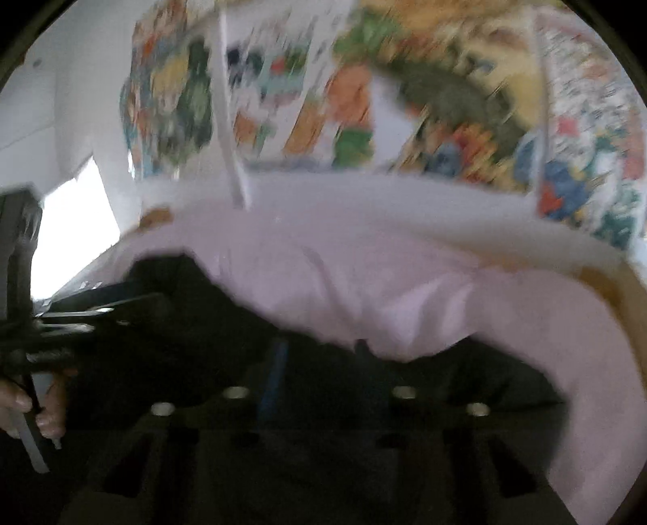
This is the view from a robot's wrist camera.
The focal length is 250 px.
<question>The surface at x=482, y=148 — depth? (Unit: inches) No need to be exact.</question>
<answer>About 10 in.</answer>
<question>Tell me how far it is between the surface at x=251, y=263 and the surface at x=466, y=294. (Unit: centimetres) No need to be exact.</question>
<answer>About 26 cm.</answer>
